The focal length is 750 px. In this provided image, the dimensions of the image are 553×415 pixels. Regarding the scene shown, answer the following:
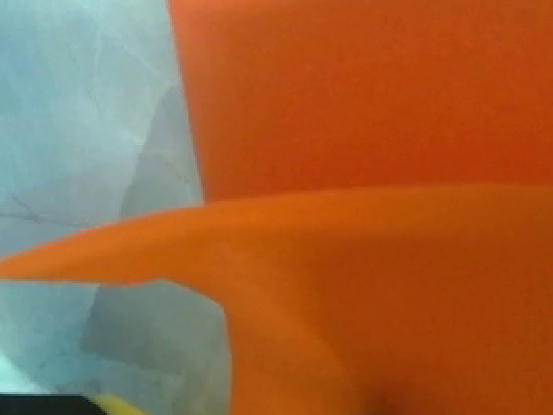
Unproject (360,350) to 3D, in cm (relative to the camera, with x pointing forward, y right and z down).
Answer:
(8.6, 1.0, 1.6)

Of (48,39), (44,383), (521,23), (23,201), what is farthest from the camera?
(44,383)

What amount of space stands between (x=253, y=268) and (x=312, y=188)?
0.014 metres

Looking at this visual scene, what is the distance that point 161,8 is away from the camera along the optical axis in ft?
0.305

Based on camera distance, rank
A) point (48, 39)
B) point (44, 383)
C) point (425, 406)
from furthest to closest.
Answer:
point (44, 383) > point (48, 39) > point (425, 406)

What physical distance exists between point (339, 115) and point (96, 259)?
2.18 inches

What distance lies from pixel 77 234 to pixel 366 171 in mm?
67

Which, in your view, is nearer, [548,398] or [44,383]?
[548,398]

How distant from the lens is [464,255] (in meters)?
0.073

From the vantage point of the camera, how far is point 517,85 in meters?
0.063

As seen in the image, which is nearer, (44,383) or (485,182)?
(485,182)

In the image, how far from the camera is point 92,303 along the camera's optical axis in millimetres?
135

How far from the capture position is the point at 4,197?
0.469 feet

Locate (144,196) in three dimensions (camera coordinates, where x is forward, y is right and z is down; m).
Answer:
(0.111, -0.019, -0.002)

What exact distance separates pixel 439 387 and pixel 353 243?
1.8cm

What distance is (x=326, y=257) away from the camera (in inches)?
3.31

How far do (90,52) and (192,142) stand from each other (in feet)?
0.073

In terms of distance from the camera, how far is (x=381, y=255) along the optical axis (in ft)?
0.258

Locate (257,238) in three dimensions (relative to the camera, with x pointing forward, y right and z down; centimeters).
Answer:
(9.0, -0.2, 0.4)

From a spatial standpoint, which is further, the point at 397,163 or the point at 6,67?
the point at 6,67

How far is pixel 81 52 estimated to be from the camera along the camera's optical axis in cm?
10.9

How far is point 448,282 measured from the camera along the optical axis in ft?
0.245
